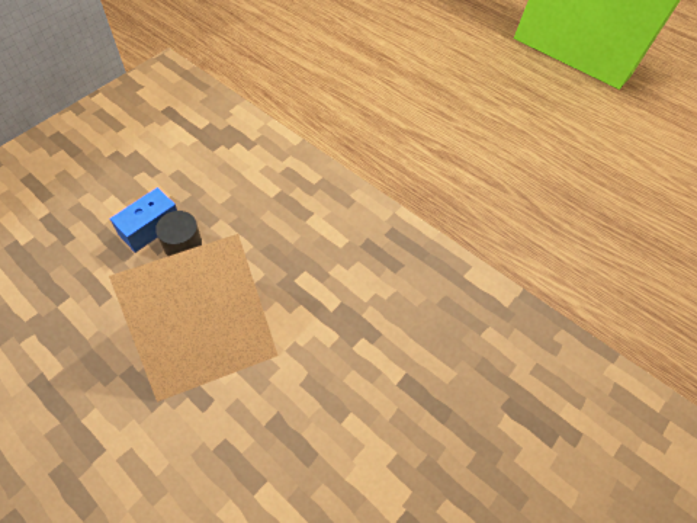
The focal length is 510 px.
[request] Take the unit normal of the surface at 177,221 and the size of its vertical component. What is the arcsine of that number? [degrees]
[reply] 90°
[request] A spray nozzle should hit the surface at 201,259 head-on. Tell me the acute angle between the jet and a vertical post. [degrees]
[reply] 41°
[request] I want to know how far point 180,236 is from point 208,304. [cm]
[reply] 11 centimeters
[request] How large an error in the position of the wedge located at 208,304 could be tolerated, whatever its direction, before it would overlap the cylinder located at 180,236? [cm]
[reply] 5 centimeters
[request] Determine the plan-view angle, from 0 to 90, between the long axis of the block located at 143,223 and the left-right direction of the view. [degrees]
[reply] 47°
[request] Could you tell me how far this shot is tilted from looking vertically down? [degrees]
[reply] 32°
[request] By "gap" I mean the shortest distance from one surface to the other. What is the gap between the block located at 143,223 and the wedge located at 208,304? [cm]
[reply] 9 centimeters
